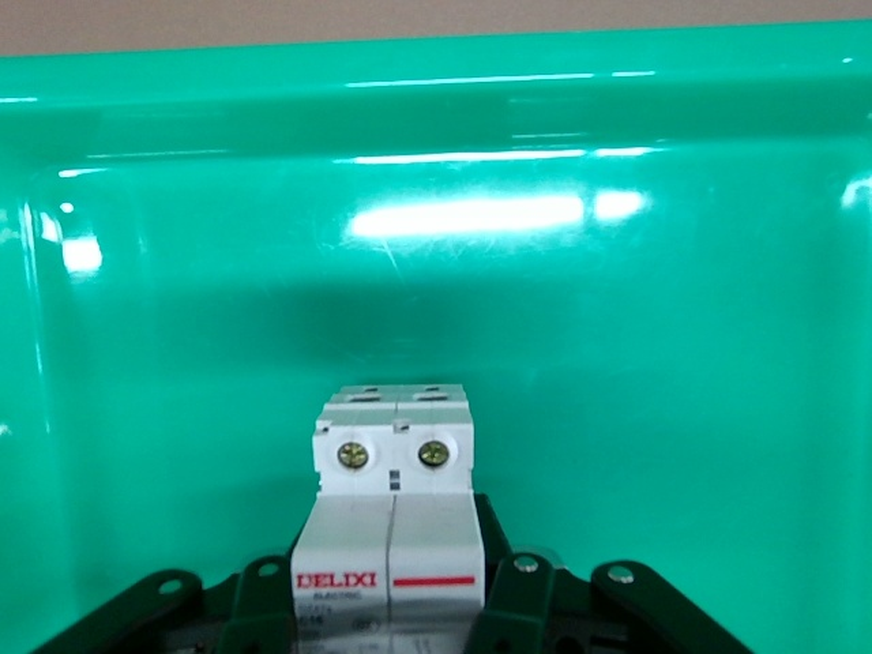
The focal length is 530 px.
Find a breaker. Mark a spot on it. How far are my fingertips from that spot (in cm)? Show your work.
Where the fingertips would meet: pixel (404, 521), depth ≈ 16.4 cm
Breaker: pixel (388, 552), depth ≈ 10.6 cm
Forward = object depth - fingertip depth = 10.6 - 16.4 = -5.8 cm
Right of the fingertips ≈ 0.1 cm
Down from the fingertips ≈ -1.5 cm
Straight-line distance = √(forward² + right² + down²) = √((-5.8)² + 0.1² + (-1.5)²) = 6.0 cm
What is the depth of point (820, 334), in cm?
17.7
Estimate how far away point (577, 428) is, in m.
0.18
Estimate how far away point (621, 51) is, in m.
0.14
